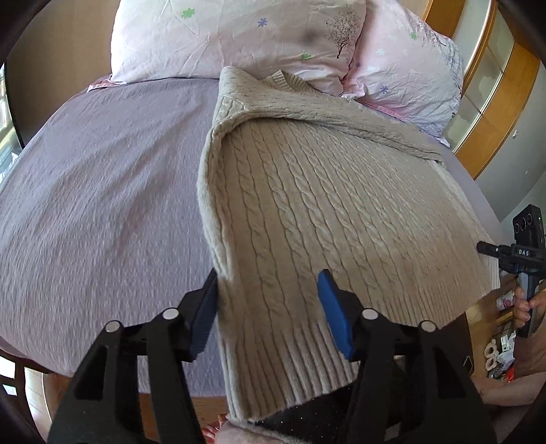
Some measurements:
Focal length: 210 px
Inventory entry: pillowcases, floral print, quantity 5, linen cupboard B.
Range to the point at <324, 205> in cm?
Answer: Approx. 17.5 centimeters.
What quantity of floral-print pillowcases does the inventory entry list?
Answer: The entry lists 5 floral-print pillowcases.
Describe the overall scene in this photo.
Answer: A beige cable-knit textile is spread over part of a bed covered with a greyish-purple sheet, with patterned white pillows at the far end. Black robotic gripper fingers reach in from the bottom of the view. At the right edge, another black gripper is near the fabric, with part of a person's hand beside it.
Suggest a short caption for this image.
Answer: Grippers at a bed with a knit cover
